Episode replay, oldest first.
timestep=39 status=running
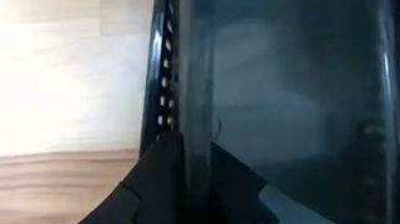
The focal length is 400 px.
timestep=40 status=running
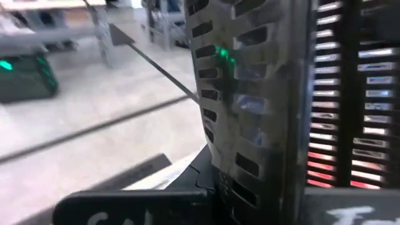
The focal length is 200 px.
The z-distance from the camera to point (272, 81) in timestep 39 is 18 cm.
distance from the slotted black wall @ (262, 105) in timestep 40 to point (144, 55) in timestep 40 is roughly 359 cm
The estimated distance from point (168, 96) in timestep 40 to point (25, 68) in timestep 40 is 146 cm.
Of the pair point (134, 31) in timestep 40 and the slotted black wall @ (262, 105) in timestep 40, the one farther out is point (134, 31) in timestep 40.
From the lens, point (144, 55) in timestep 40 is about 337 cm away.
